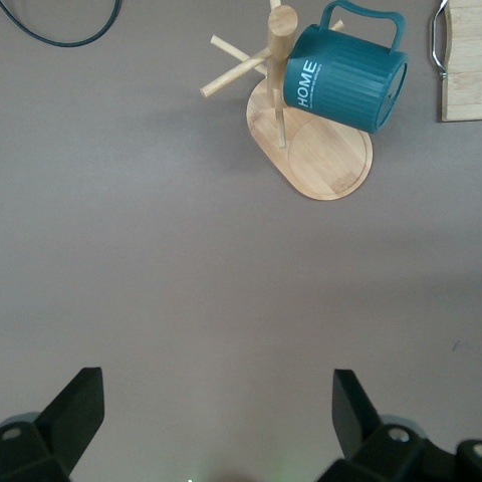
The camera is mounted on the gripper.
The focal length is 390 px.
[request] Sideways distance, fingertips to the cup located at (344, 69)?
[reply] 10.3 centimetres to the right to line up with the cup located at (344, 69).
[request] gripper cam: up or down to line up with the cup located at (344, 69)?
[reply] Up, toward the cup located at (344, 69).
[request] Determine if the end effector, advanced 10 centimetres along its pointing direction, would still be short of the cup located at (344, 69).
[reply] yes
